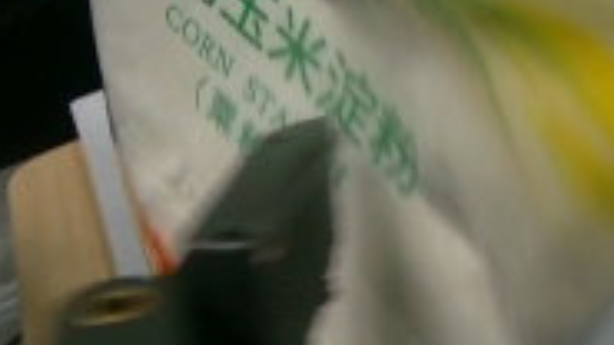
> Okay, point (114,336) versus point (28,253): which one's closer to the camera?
point (114,336)
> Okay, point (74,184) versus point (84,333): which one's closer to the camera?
point (84,333)
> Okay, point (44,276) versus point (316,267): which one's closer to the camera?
point (316,267)
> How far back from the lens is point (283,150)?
9.0 cm
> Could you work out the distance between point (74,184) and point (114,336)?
49.0 cm
